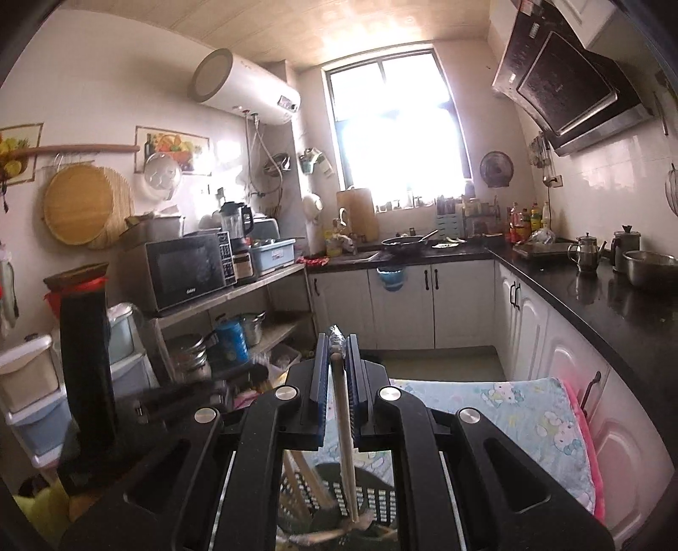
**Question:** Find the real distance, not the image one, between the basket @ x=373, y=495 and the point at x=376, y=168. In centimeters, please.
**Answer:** About 231.4 cm.

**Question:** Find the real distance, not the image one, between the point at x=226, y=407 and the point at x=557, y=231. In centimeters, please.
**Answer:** About 193.0 cm.

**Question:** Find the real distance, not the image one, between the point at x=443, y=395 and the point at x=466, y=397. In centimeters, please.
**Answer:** About 5.8 cm.

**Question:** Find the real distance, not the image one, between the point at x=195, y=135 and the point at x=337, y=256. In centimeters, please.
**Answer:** About 142.2 cm.

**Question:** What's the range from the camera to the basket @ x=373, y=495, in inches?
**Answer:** About 9.4 in.

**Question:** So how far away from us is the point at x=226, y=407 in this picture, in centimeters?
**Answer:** About 13.0 cm.

